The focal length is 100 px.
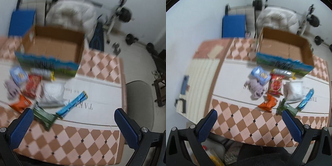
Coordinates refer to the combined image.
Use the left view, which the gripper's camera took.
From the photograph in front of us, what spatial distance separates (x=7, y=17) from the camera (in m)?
0.64

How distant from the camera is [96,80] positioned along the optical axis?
52.0 centimetres

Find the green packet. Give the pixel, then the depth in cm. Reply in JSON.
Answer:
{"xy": [45, 117], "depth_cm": 36.6}

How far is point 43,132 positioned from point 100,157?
299 mm

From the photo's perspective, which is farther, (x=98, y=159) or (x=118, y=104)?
(x=118, y=104)

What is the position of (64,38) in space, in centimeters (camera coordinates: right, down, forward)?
(-10.8, -27.7, 55.2)

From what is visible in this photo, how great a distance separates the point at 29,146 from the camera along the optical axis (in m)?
0.30

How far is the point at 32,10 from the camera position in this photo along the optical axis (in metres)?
0.75

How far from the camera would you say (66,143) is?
0.36 m

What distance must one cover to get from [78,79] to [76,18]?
2.669 ft

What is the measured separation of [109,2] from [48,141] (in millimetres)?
2266

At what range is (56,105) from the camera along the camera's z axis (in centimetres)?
41.6

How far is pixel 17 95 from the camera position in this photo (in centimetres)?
38.3

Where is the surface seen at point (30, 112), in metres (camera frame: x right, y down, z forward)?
(-0.063, 0.037, 0.104)

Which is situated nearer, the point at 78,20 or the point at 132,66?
the point at 78,20

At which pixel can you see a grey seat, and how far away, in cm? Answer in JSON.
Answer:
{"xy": [140, 100], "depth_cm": 50.6}

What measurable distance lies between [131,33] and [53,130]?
259.5 centimetres

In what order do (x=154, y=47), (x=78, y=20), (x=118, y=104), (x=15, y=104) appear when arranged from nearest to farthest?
(x=15, y=104) < (x=118, y=104) < (x=78, y=20) < (x=154, y=47)

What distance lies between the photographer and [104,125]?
1.416 ft
